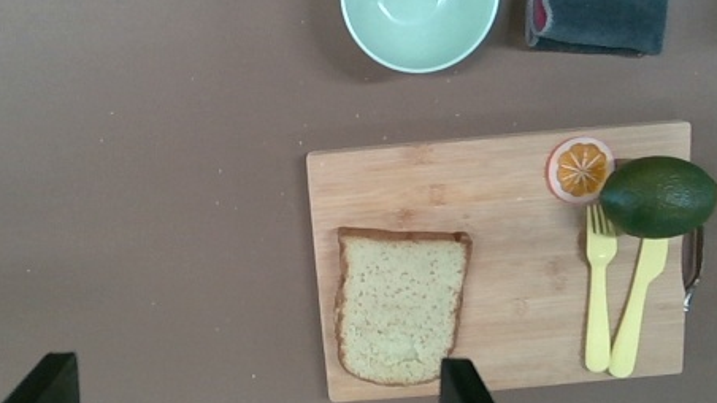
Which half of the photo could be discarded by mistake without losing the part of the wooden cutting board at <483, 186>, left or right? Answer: left
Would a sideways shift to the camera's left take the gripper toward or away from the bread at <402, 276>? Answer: away from
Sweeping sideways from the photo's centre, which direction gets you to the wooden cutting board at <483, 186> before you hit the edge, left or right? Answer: right
